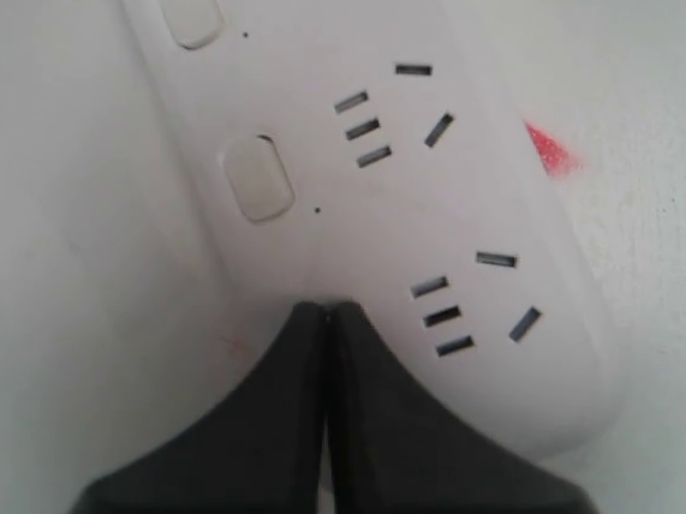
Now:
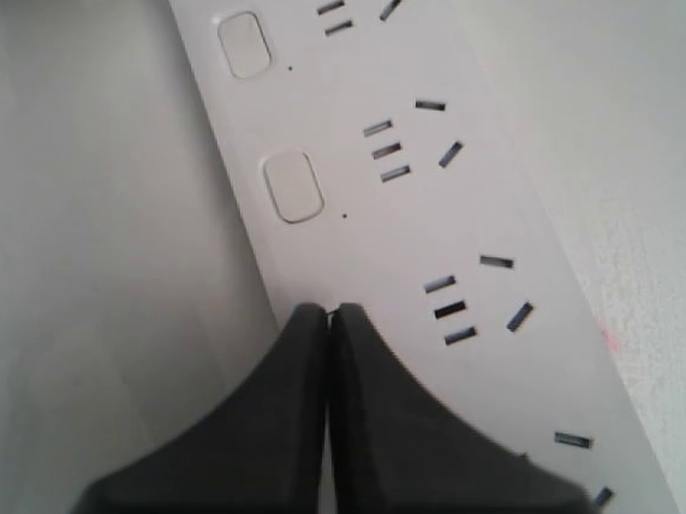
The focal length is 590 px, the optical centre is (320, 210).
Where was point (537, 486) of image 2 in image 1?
on the gripper
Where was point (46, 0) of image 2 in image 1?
out of view
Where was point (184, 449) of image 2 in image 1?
on the gripper
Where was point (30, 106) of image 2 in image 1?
out of view
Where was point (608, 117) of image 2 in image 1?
out of view
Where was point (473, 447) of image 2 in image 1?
on the gripper
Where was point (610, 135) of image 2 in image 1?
out of view
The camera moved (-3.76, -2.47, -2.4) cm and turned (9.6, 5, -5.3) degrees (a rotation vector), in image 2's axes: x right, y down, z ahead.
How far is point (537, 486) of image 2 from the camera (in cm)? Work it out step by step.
Match in image 1: it moves with the camera, so can't triangulate
Depth by eye: about 5.7 cm
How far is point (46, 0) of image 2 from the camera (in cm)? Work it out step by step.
Match in image 1: out of view, so can't triangulate
Depth by eye: about 20.2 cm
